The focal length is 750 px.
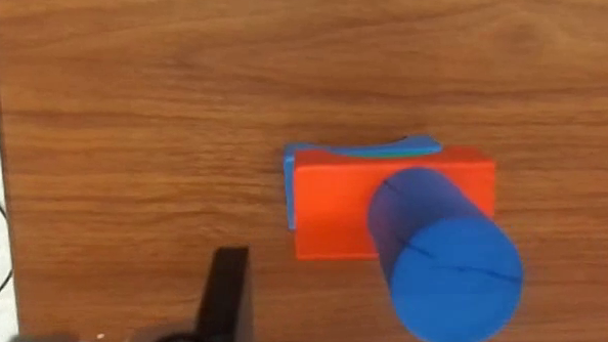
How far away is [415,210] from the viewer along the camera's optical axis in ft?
0.619

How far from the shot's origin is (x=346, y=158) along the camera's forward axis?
0.767 ft

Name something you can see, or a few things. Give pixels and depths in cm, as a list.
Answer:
- orange-red block (331,207): 22.7 cm

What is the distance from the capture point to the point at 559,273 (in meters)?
0.323

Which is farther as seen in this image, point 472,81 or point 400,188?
point 472,81

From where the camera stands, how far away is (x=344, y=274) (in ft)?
1.067

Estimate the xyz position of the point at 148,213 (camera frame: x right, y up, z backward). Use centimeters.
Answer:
(-6.6, -1.8, -32.2)

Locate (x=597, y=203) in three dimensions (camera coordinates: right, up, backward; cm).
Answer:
(12.5, -1.4, -31.5)

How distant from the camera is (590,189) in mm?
313

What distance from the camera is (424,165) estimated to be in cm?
22.0

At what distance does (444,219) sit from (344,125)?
139 millimetres

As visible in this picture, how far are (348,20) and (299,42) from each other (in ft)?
0.070

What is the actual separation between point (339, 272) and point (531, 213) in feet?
0.283

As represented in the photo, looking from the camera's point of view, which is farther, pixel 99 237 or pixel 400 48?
pixel 99 237

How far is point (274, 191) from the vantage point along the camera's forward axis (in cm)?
31.8

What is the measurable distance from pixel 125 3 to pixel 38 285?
0.128m

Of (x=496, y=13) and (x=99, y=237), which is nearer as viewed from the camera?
(x=496, y=13)

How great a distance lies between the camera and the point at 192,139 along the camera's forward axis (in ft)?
1.030
